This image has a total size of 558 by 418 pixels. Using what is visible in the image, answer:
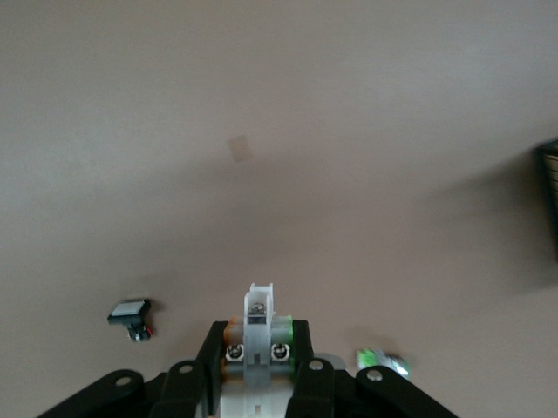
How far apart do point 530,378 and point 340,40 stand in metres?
0.509

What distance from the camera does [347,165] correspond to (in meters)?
0.407

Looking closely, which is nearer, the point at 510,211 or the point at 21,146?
the point at 510,211

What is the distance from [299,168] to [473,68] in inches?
8.65

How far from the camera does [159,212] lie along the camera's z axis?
0.450 m

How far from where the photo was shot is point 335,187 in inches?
16.40

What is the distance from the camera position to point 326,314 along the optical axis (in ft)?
1.528

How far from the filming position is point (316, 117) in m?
0.396

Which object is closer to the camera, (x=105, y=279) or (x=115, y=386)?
(x=115, y=386)

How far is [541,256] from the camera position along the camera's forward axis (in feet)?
1.353

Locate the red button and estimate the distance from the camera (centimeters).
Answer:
[258, 313], 15.1 centimeters

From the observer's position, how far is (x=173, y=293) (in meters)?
0.482

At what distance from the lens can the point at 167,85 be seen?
0.403 metres

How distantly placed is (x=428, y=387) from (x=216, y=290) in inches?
13.13

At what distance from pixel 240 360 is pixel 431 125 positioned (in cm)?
34.6

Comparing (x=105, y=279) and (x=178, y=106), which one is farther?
(x=105, y=279)

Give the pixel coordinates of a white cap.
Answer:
[131, 314]

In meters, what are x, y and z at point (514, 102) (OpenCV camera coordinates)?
(0.257, -0.122, 0.369)

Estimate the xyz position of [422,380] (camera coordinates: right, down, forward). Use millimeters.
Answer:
(201, 241, 479)
